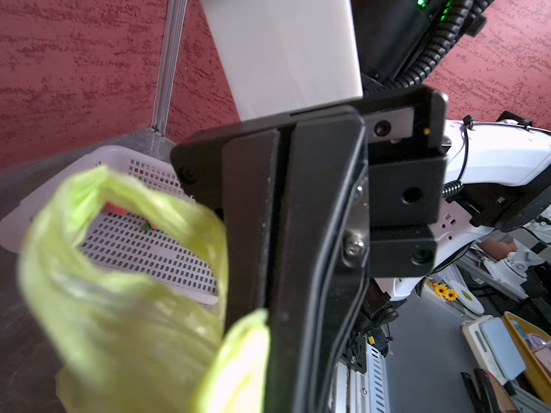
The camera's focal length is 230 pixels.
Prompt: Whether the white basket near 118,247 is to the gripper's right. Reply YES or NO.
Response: NO

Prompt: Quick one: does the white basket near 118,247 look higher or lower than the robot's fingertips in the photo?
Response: higher

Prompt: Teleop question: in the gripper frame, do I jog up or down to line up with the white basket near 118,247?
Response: down

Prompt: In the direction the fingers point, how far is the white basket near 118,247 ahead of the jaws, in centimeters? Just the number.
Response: 29.3

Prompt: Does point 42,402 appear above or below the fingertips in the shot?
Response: below

